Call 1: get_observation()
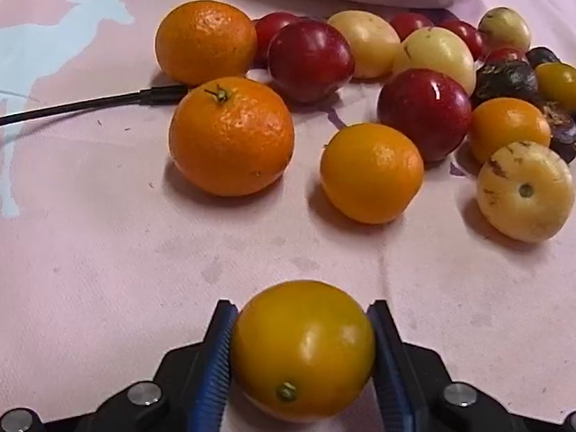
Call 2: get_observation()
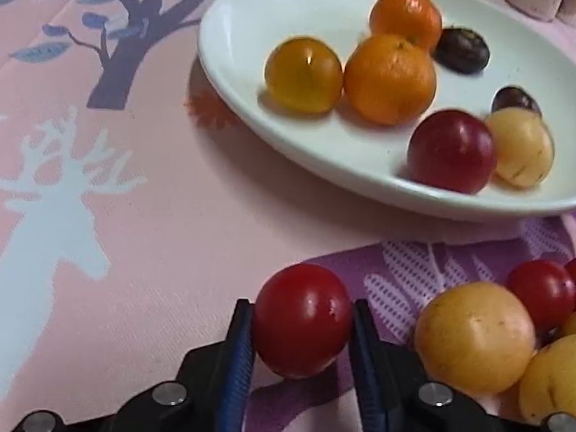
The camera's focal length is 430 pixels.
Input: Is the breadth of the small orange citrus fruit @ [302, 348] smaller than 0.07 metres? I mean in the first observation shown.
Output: yes
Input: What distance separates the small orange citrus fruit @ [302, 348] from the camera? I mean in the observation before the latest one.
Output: 0.091 metres
